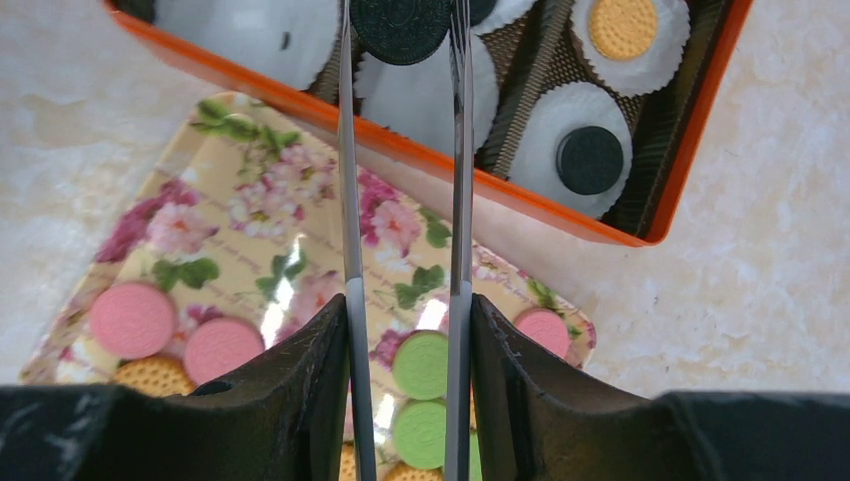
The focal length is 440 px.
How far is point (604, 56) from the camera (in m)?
0.29
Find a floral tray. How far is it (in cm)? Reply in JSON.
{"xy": [229, 232], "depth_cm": 25.8}
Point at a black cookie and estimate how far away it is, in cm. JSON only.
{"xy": [588, 159], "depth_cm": 29.2}
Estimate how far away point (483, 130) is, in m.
0.28
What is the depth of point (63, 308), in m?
0.23
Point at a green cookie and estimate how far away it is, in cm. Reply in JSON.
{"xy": [420, 363], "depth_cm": 28.2}
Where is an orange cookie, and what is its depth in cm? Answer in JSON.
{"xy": [154, 375], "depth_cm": 24.6}
